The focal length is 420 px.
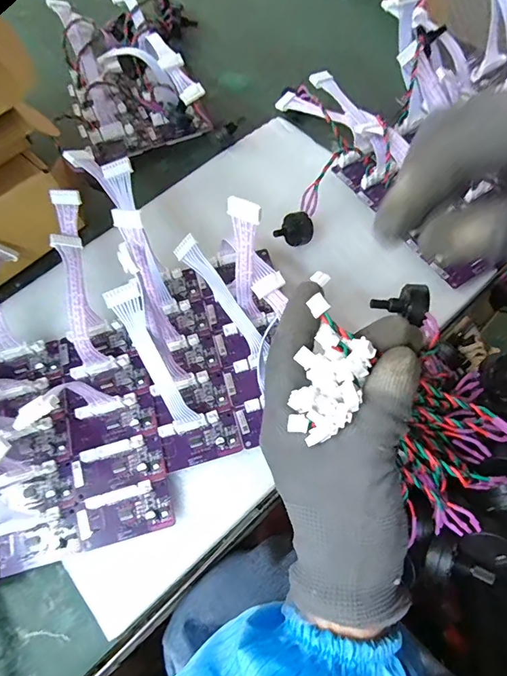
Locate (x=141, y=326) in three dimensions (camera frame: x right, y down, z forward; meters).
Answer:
(-0.071, -0.006, 0.273)

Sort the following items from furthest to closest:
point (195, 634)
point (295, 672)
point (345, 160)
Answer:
point (345, 160) > point (195, 634) > point (295, 672)

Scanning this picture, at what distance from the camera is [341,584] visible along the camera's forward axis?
0.590 ft

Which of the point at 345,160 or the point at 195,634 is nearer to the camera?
the point at 195,634

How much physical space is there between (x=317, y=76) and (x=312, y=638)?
42.9cm

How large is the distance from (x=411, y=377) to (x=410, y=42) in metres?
0.331

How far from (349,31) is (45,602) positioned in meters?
0.587

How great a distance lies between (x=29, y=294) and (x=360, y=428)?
323 mm

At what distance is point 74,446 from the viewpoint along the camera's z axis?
306mm

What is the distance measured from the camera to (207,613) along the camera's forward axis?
246 mm

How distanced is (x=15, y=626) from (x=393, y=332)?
0.310 metres

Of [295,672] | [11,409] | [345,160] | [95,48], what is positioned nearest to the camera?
[295,672]

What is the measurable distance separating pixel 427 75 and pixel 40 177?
0.344 m

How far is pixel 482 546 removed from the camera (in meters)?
0.207

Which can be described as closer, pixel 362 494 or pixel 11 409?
pixel 362 494

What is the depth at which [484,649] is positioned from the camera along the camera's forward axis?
35.2cm

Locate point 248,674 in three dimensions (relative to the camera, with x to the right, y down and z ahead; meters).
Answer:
(-0.002, 0.145, 0.170)

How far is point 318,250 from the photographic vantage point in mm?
373

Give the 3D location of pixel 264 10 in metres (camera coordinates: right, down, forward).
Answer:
(0.013, -0.362, 0.501)

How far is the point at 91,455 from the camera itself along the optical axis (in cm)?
30.1

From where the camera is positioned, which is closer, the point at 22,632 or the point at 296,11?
the point at 22,632

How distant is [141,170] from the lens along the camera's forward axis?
440mm

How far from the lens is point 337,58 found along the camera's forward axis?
46.5 centimetres
